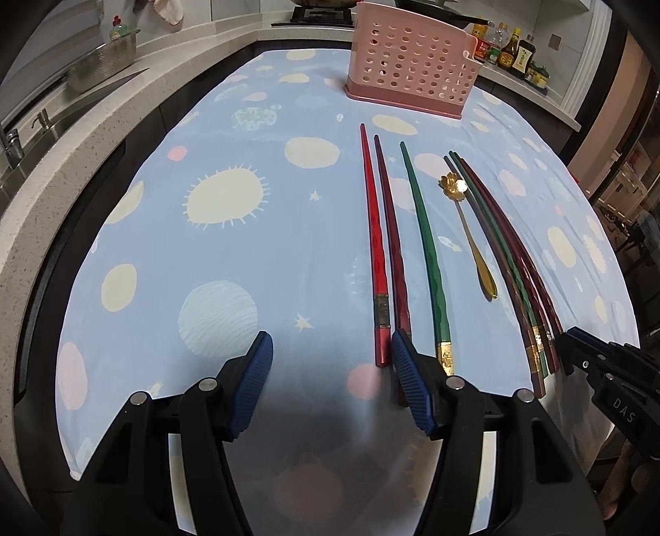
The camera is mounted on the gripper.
### Find the distance between the point at (137, 192) and the camera.
[A] 17.0 centimeters
[B] 33.0 centimeters
[A] 17.0 centimeters

### Tell me how far into the scene the point at (453, 344) sits, measured from the camera.
[A] 2.7 centimeters
[B] 4.5 centimeters
[C] 7.7 centimeters
[D] 13.2 centimeters
[D] 13.2 centimeters

### Compute the depth of the point at (244, 134) in camera coordinates.
[A] 21.7 centimeters
[B] 43.6 centimeters
[C] 30.8 centimeters
[A] 21.7 centimeters

### The point at (451, 97) or the point at (147, 133): which one is farther away from the camera?
[A] the point at (451, 97)
[B] the point at (147, 133)
[A] the point at (451, 97)

### How far does the camera sit from the point at (145, 292)?
[A] 28.2 centimeters
[B] 13.0 centimeters
[B] 13.0 centimeters

### How far back from the lens is the point at (157, 260)?
[A] 47.5 centimeters
[B] 25.9 centimeters
[C] 7.7 centimeters
[D] 14.2 centimeters
[D] 14.2 centimeters

### Length of the straight line joining the point at (137, 192) and the point at (145, 292)?
[A] 4.9 centimeters
[B] 10.6 centimeters
[B] 10.6 centimeters

